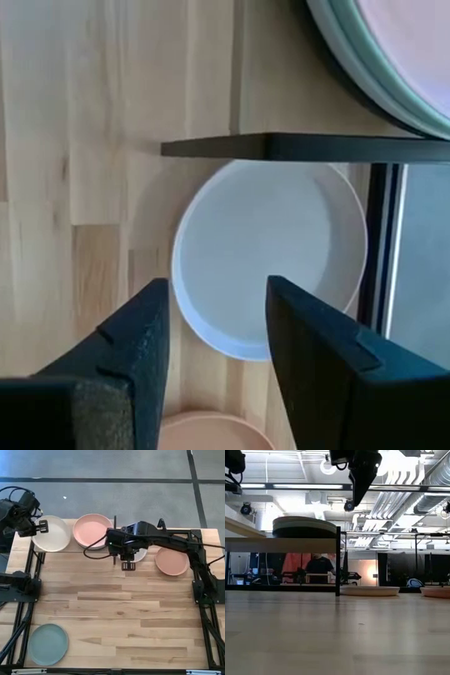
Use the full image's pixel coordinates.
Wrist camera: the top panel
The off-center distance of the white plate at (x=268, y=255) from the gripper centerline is 6.6 centimeters right.
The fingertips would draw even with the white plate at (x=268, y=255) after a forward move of 24.0 centimeters.
